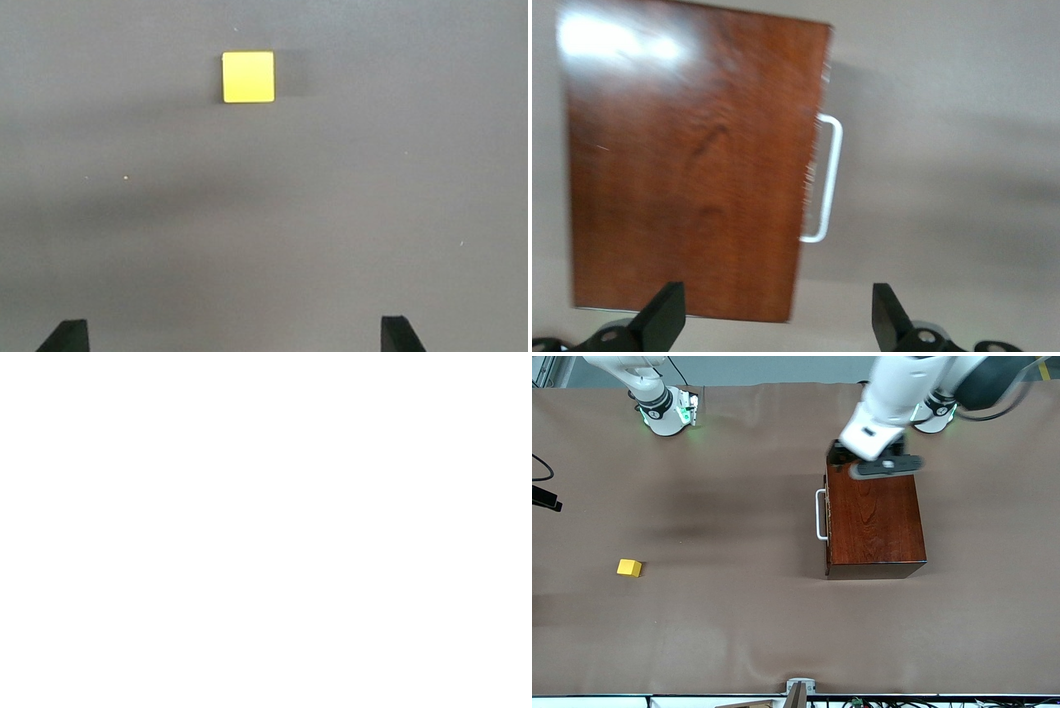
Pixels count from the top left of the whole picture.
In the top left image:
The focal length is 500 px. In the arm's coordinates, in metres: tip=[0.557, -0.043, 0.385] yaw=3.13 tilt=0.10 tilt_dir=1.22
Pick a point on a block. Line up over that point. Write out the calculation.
Block: pixel (249, 76)
Going straight down, the gripper lands at: (266, 128)
Gap right in the image ~ -0.015 m
Gap up in the image ~ 0.061 m
Image right, in the arm's axes = (cos(yaw), sin(yaw)) = (cos(3.13), sin(3.13)) = (-1.000, 0.012)
Image up, in the arm's axes = (-sin(yaw), cos(yaw)) = (-0.012, -1.000)
Move = gap right * image right + gap up * image up = -0.015 * (-1.000, 0.012) + 0.061 * (-0.012, -1.000) = (0.014, -0.061) m
Goal = tip + move = (0.557, -0.043) + (0.014, -0.061) = (0.571, -0.104) m
Distance to move = sqrt(0.014**2 + (-0.061)**2) = 0.063 m
Lined up already (within 0.02 m)? 0.063 >= 0.02, so no
